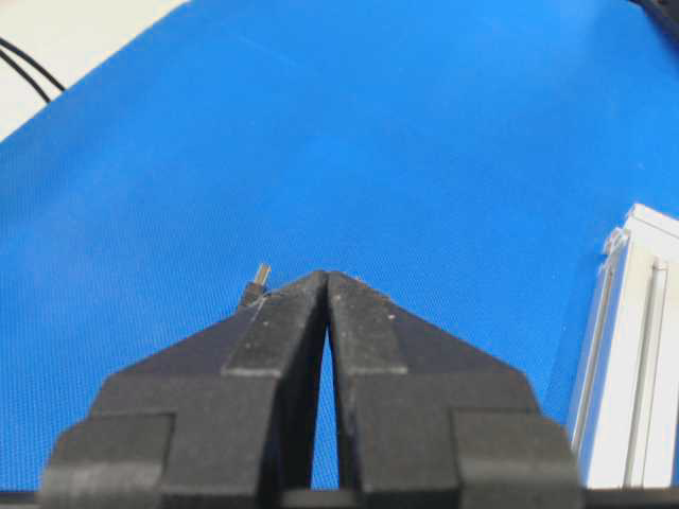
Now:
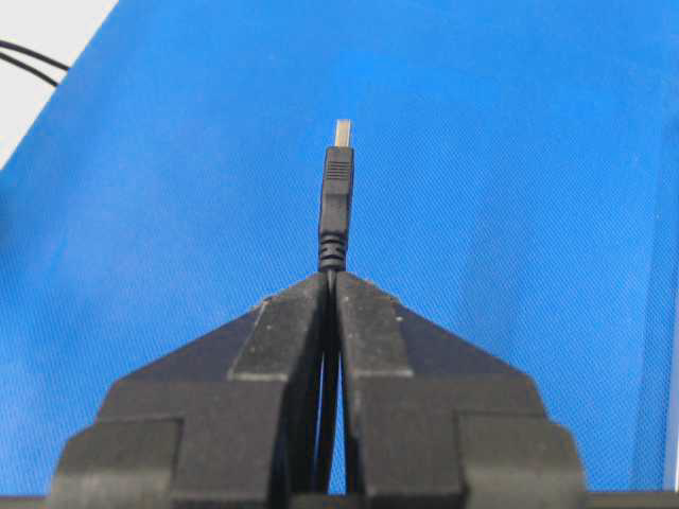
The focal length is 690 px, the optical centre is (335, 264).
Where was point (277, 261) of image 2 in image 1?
[220, 294]
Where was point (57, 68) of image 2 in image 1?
[54, 85]
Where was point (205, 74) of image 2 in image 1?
[189, 122]
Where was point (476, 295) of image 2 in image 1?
hidden
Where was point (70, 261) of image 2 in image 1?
[23, 252]
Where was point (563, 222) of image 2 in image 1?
[483, 314]
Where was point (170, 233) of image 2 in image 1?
[125, 248]
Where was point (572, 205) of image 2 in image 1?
[493, 302]
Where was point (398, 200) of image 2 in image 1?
[341, 266]
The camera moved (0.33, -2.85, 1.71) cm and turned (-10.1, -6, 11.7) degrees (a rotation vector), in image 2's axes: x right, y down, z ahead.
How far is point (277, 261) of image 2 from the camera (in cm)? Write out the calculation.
Match in image 1: (220, 294)
Lens distortion: small
Corrected for the turn = (220, 294) rotated by (10.1, 6, -11.7) degrees = (289, 188)
Disparity in y = 188 - 261 = -73 px
Pixels from centre = 188 - 264 = -76 px
Depth = (focal length * move down - pixels from centre * move ahead) / disparity = (690 * (-2.85) - (-76) * 1.71) / (-73) = (-1966.5 - (-129.96)) / (-73) = -1836.54 / (-73) = 25.2 cm
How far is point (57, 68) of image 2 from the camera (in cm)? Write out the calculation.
Match in image 1: (54, 85)
Lens distortion: small
Corrected for the turn = (54, 85) rotated by (10.1, 6, -11.7) degrees = (79, 15)
Disparity in y = 15 - 68 = -53 px
Pixels from centre = 15 - 264 = -249 px
Depth = (focal length * move down - pixels from centre * move ahead) / disparity = (690 * (-2.85) - (-249) * 1.71) / (-53) = (-1966.5 - (-425.79)) / (-53) = -1540.71 / (-53) = 29.1 cm
